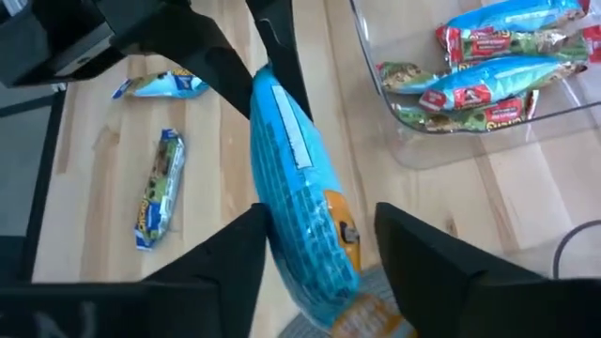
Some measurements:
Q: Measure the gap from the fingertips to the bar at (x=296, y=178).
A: 21 millimetres
